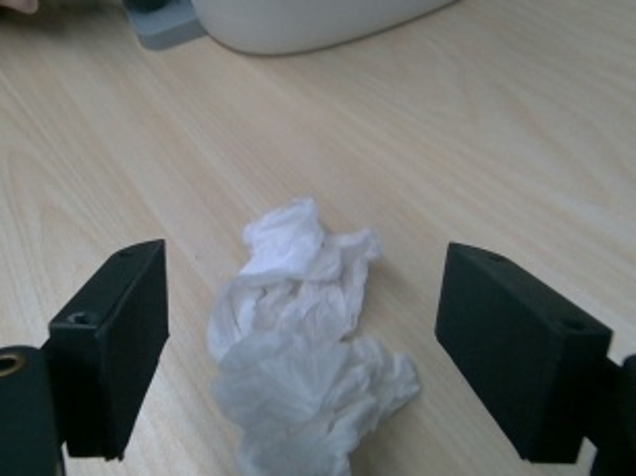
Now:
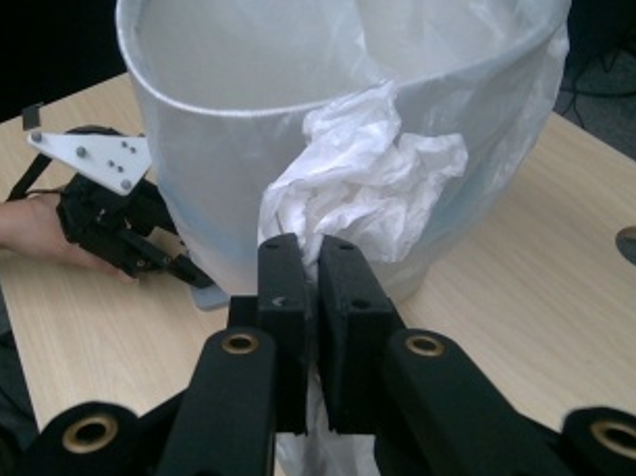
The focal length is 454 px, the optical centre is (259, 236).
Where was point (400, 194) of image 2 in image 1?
moved
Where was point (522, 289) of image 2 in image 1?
out of view
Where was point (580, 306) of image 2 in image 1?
out of view
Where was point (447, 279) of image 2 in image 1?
out of view
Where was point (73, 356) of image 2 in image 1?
out of view
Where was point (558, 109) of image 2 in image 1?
out of view
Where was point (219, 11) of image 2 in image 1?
out of view
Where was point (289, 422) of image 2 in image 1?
on the gripper
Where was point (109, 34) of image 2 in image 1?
out of view
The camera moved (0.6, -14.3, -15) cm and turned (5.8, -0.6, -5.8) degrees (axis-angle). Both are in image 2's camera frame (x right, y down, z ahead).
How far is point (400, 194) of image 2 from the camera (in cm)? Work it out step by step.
Match in image 1: it moved, so can't triangulate
Depth by eye ~ 12.5 cm
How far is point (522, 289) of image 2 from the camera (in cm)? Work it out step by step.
Match in image 1: out of view, so can't triangulate
Depth by eye ~ 38.1 cm
